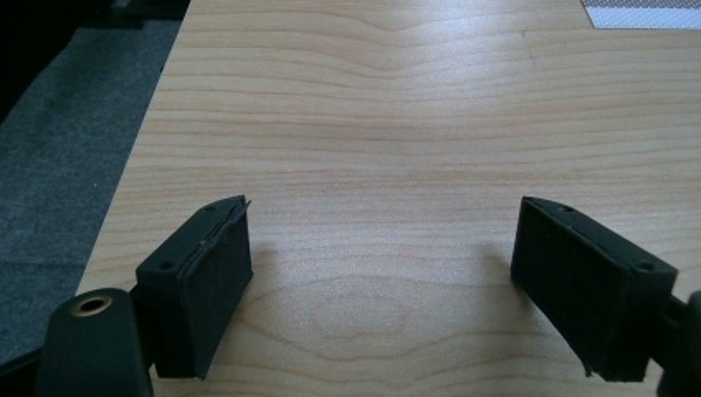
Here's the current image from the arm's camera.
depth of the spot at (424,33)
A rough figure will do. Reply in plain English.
The camera sees the spot at (424,33) at a depth of 15 centimeters.
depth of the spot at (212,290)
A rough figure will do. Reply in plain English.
The camera sees the spot at (212,290) at a depth of 7 centimeters.
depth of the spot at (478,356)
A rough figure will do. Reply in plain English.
The camera sees the spot at (478,356) at a depth of 9 centimeters.
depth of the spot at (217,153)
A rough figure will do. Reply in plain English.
The camera sees the spot at (217,153) at a depth of 12 centimeters.
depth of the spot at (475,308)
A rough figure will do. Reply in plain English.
The camera sees the spot at (475,308) at a depth of 10 centimeters.
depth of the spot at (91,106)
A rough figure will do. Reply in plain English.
The camera sees the spot at (91,106) at a depth of 100 centimeters.
